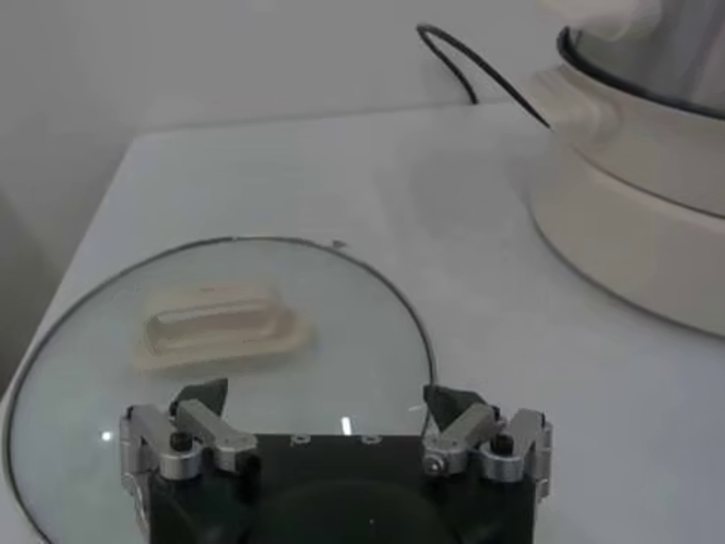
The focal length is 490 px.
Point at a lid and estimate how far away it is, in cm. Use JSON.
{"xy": [333, 379], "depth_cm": 31.7}
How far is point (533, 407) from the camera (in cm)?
29.9
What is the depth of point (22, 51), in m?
0.555
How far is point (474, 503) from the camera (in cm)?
14.1
